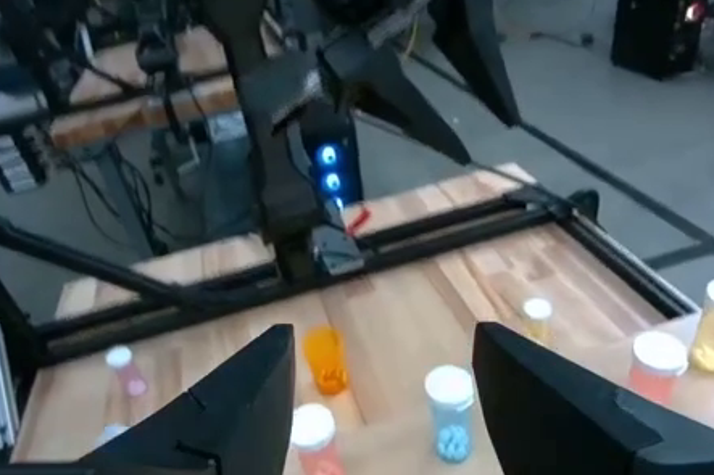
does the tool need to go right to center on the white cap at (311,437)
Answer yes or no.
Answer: No.
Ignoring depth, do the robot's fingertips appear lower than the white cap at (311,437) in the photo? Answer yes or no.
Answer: No.
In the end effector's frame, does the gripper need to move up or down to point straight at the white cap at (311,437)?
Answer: down
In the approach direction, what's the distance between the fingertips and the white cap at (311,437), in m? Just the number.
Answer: 0.133
